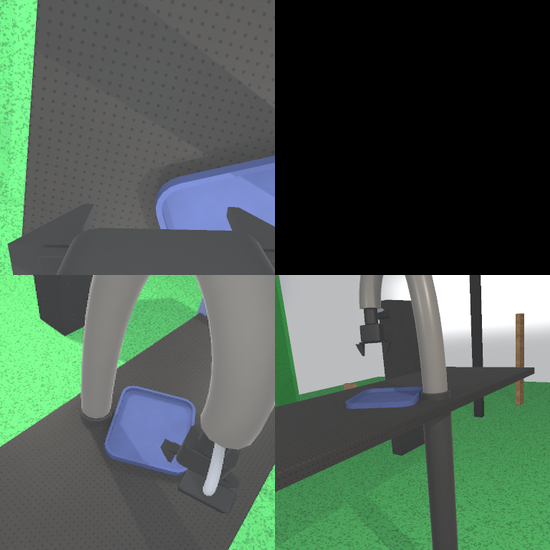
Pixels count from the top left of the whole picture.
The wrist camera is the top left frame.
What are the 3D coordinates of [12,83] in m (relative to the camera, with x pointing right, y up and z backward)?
(-0.514, 0.222, -1.033)

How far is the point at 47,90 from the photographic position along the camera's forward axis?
0.869 ft

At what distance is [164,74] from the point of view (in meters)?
0.251

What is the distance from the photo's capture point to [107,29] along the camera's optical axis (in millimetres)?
239

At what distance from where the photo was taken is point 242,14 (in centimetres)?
22.6

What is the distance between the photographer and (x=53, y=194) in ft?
1.020

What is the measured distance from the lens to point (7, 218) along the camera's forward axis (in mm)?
1278

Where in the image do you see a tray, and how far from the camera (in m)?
(260,195), 0.291 m

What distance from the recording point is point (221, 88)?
0.252 metres

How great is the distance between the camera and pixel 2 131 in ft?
3.642
